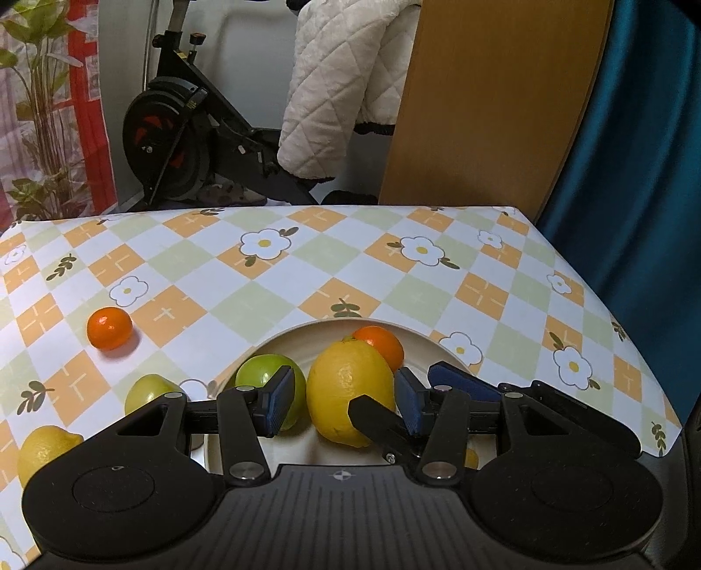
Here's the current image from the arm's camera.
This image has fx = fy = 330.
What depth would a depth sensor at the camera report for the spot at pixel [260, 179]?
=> 39.0 inches
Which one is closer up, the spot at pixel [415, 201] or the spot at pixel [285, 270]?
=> the spot at pixel [285, 270]
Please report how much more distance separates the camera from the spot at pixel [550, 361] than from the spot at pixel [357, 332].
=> 1.7 inches
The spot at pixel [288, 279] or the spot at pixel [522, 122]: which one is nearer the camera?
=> the spot at pixel [288, 279]
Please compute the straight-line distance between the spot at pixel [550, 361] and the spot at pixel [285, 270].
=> 11.1 inches
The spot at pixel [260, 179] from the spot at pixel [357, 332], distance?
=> 35.5 inches
